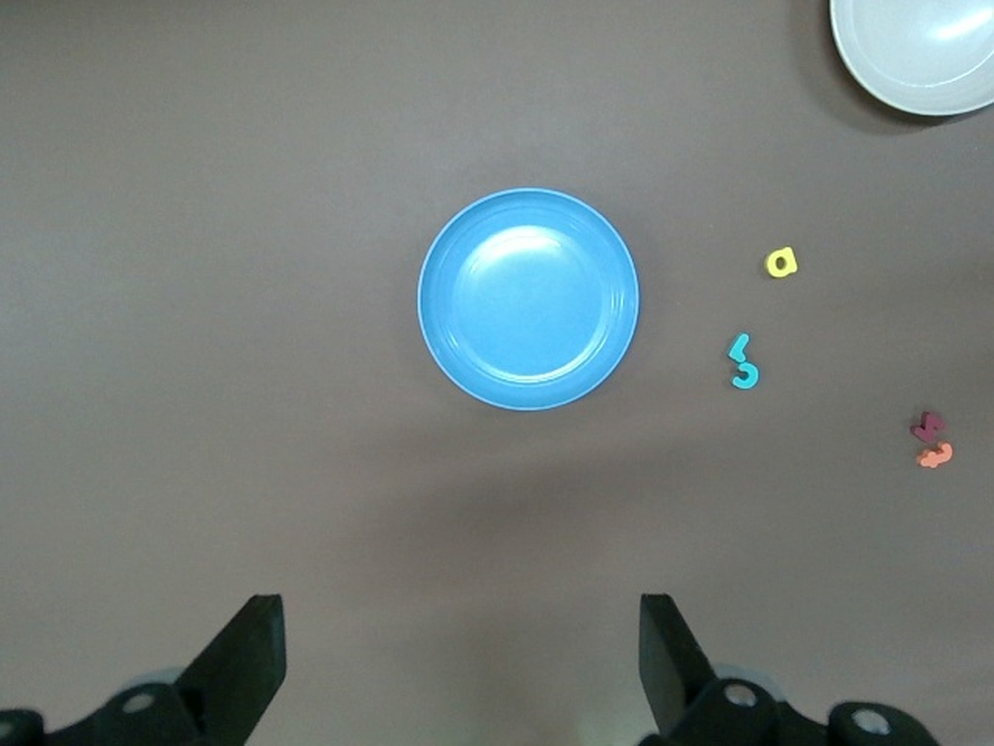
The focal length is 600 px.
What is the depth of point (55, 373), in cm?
58.6
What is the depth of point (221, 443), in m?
0.595
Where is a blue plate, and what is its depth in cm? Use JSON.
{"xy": [530, 283], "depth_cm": 55.1}
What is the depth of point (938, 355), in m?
0.560
